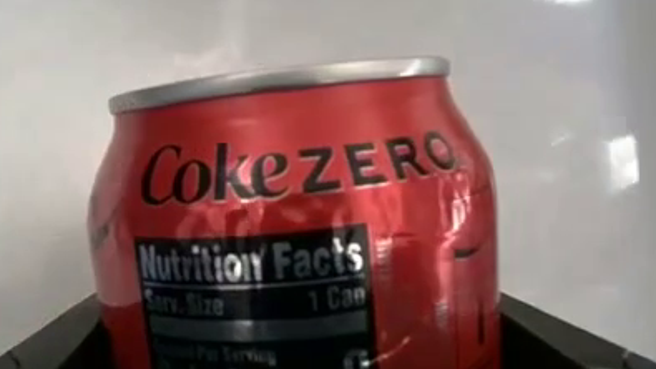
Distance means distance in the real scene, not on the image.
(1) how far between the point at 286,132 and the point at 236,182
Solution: 0.009 m
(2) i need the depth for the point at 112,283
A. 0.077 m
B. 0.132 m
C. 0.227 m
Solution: A
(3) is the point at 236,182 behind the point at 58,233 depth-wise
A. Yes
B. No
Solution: B
